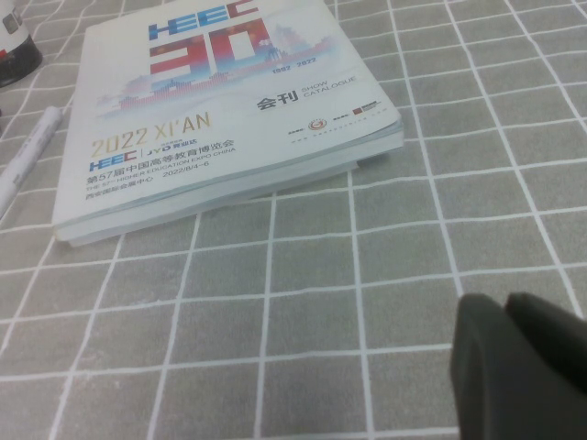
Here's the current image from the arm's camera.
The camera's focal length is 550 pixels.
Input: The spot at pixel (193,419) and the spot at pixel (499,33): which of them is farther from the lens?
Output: That's the spot at pixel (499,33).
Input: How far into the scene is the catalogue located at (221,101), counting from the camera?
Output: 14.5 inches.
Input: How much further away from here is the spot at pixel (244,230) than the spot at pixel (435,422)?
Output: It's 4.0 inches deeper.
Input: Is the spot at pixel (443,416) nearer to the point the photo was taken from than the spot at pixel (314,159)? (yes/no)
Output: yes
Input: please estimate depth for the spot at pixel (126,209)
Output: It's about 12.6 inches away.
